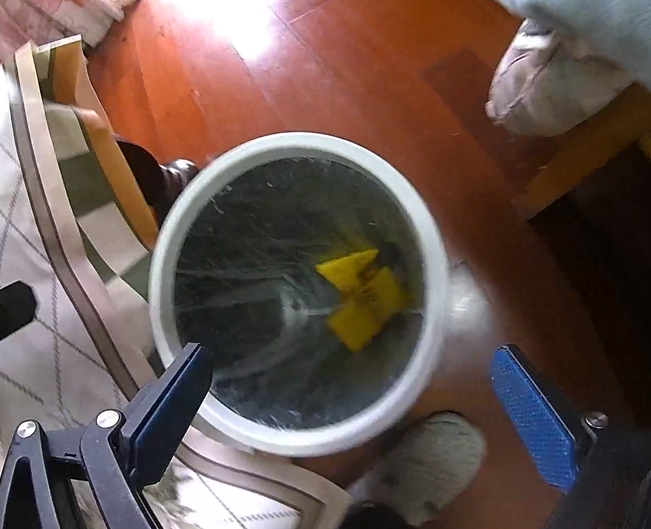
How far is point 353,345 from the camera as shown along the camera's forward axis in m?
0.430

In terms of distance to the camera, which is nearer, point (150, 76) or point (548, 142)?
point (548, 142)

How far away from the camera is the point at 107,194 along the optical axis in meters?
0.341

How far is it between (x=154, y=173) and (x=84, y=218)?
9.18 inches

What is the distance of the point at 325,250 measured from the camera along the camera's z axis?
43.5 centimetres

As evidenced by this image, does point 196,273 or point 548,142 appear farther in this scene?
point 548,142

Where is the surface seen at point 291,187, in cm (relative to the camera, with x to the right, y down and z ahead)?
(-3.2, -7.1, 30.8)

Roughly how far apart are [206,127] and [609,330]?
81.7cm

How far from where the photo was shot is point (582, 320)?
399 mm

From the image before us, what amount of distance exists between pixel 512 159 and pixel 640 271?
29.3 cm

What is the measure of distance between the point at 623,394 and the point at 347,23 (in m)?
0.848

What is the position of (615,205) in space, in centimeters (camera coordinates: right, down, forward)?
(45.9, -9.0, 38.7)

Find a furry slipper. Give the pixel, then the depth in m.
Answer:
[426,465], 0.389 m

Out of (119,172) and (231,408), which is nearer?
(231,408)

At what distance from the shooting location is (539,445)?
67mm

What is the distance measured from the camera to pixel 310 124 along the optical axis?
55.0 centimetres

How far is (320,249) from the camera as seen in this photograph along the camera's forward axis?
430 millimetres

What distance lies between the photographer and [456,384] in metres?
0.454
